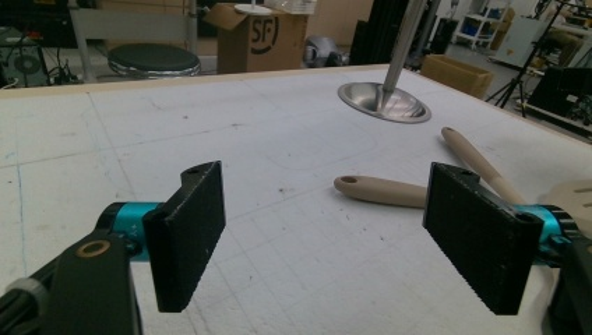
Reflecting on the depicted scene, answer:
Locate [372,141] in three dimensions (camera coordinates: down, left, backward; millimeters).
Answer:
(-31, -91, -363)

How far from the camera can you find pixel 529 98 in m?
2.685

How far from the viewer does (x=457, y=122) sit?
0.462 meters

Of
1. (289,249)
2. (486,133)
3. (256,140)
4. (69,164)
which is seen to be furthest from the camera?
(486,133)

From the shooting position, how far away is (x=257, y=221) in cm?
22.6

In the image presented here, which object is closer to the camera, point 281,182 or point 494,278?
point 494,278

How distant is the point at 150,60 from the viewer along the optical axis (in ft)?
3.557

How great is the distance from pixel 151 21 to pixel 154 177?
1781 millimetres

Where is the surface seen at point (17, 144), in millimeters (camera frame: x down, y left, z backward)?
(-19, 234, -253)

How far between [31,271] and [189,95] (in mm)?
264

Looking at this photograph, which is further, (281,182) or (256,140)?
(256,140)

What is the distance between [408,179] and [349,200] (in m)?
0.081

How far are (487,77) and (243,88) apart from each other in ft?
6.779

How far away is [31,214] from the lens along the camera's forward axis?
198 mm

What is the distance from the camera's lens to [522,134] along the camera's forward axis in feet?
1.538

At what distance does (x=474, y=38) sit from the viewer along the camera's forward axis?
4.137 m

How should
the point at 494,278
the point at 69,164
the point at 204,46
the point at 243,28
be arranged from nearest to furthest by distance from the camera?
the point at 494,278 < the point at 69,164 < the point at 243,28 < the point at 204,46

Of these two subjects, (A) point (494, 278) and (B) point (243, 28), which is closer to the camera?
(A) point (494, 278)

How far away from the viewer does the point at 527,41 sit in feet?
12.161

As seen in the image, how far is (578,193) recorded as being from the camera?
1.115 feet

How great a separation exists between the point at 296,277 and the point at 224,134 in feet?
0.598

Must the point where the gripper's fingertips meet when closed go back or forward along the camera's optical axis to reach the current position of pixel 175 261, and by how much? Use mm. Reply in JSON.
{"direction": "back", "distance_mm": 46}

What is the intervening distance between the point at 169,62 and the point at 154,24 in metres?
0.795

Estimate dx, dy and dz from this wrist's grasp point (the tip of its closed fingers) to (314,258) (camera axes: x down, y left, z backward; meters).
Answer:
(0.055, -0.003, -0.092)

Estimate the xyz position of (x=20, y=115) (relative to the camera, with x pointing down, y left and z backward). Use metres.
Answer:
(-0.050, 0.265, -0.289)

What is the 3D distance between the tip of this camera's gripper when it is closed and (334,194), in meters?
0.156

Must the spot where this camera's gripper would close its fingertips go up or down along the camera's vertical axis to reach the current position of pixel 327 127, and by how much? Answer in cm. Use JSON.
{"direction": "up", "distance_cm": 5.6}
